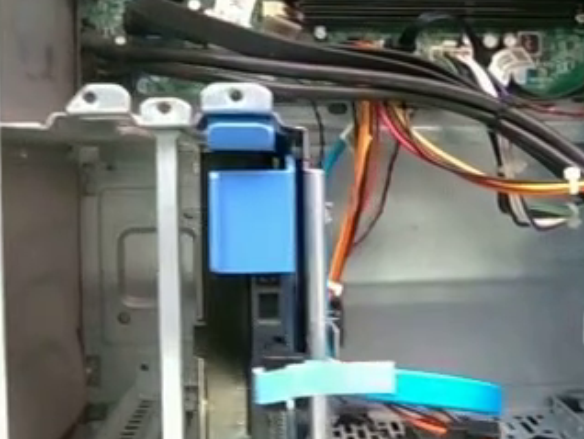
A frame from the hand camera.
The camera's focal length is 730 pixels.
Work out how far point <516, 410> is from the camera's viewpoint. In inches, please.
Estimated at 13.6in.

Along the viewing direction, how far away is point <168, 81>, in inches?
It's roughly 12.6in from the lens.

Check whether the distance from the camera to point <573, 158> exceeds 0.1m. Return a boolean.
True

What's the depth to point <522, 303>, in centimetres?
I'd say 34.9cm.

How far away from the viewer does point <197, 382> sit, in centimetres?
Point <197, 382> sits about 19.6cm away.

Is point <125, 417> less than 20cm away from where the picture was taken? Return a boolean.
False

